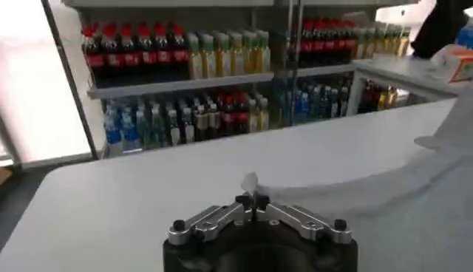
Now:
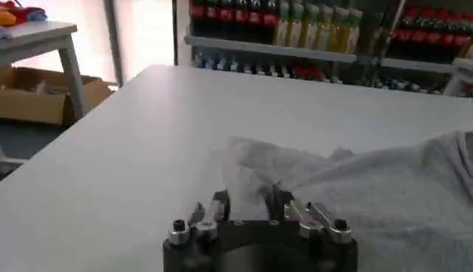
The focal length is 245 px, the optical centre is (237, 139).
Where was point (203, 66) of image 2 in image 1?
[120, 118]
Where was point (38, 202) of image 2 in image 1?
out of view
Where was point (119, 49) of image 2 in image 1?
[2, 115]
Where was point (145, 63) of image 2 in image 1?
[44, 123]
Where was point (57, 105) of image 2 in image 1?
out of view
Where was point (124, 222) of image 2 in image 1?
out of view
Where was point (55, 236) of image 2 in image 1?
out of view
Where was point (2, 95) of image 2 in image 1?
out of view
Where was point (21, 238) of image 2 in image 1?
out of view
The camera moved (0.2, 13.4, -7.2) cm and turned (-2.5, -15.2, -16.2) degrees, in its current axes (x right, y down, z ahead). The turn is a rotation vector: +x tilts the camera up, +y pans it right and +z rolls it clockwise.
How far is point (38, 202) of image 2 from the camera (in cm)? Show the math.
Same point in image 1: out of view, so can't triangulate
Depth ≈ 20.0 cm
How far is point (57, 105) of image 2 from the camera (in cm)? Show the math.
Same point in image 1: out of view, so can't triangulate
Depth ≈ 158.1 cm
